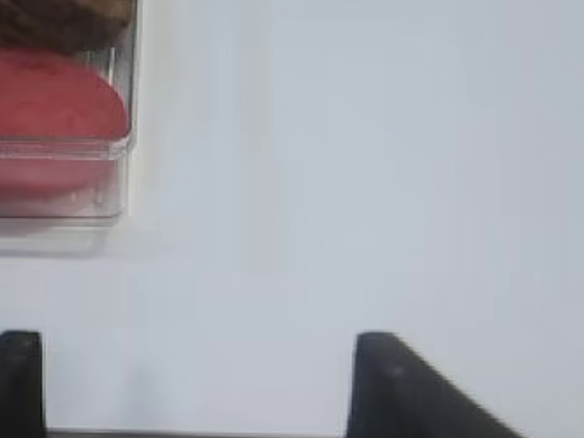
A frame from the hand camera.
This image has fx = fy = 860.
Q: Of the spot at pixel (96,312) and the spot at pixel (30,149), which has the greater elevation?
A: the spot at pixel (30,149)
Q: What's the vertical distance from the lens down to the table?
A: 11 inches
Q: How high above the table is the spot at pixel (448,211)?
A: 0 inches
